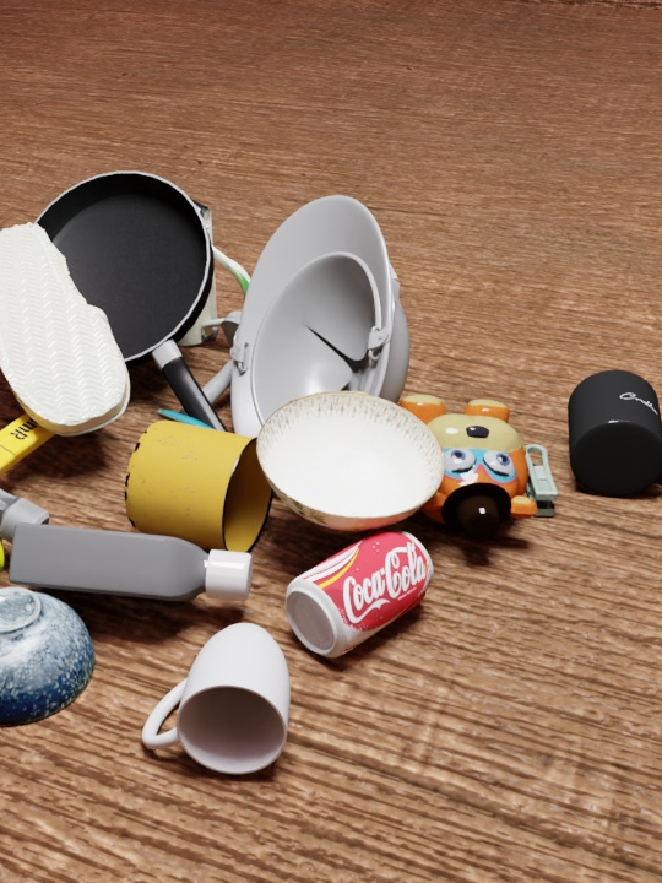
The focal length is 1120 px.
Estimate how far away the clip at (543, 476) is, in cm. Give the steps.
Edges: (530, 443), (549, 517)
Real span ≈ 6.6 cm
Span in pixels = √((549 − 530)² + (517 − 443)²) = 76 px
Distance = focal length × real span / span in pixels = 1120 × 6.6 / 76 = 97.3 cm
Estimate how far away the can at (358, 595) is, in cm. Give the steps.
Edges: (294, 633), (426, 550)
Real span ≈ 11.6 cm
Span in pixels = √((426 − 294)² + (633 − 550)²) = 156 px
Distance = focal length × real span / span in pixels = 1120 × 11.6 / 156 = 83.3 cm
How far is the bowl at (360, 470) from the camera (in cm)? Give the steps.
Edges: (257, 455), (442, 455)
Real span ≈ 14.8 cm
Span in pixels = 442 − 257 = 185 px
Distance = focal length × real span / span in pixels = 1120 × 14.8 / 185 = 89.6 cm
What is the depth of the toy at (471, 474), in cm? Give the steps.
Edges: (421, 507), (552, 507)
Real span ≈ 11.1 cm
Span in pixels = 552 − 421 = 131 px
Distance = focal length × real span / span in pixels = 1120 × 11.1 / 131 = 94.9 cm
